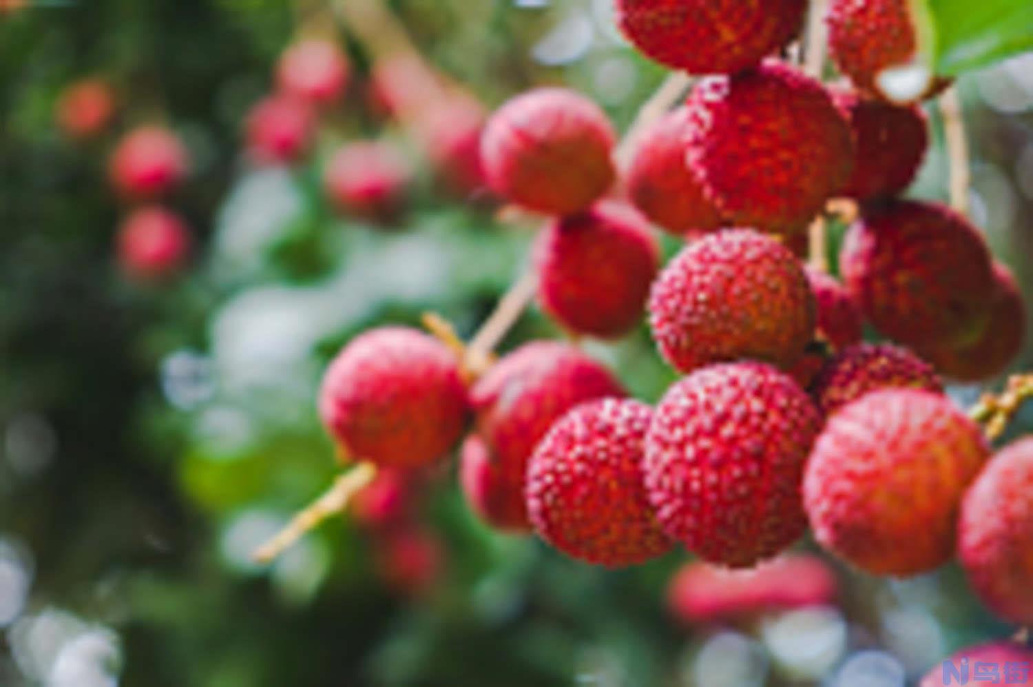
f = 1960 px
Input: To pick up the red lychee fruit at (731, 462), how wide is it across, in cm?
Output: 3.3 cm.
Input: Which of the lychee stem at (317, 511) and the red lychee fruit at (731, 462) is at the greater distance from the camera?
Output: The lychee stem.
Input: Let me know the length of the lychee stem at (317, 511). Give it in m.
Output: 0.031 m.
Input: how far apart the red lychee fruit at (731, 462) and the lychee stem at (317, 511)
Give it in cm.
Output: 10.9 cm.
